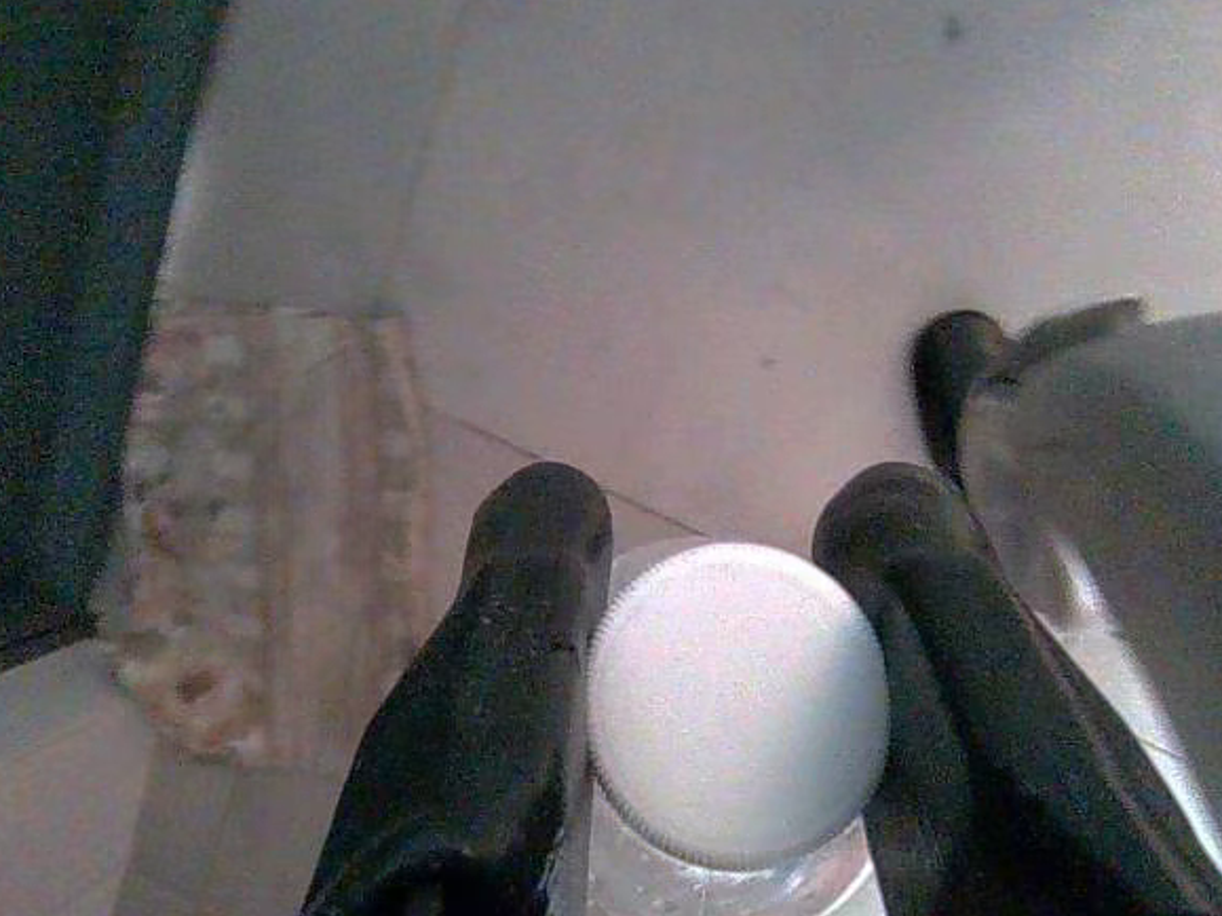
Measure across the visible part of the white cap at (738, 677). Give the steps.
True size: about 2.8 cm
Opposite edges: (738, 543), (738, 868)
Size in pixels = 868 - 543 = 325 px
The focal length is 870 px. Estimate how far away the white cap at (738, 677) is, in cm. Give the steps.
Depth = focal length * true size / size in pixels = 870 * 2.8 / 325 = 7.5 cm
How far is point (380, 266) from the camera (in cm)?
67.1
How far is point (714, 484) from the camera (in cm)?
64.7
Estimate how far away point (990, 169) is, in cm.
56.3
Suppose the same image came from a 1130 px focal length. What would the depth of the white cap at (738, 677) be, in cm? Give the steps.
Depth = focal length * true size / size in pixels = 1130 * 2.8 / 325 = 9.7 cm
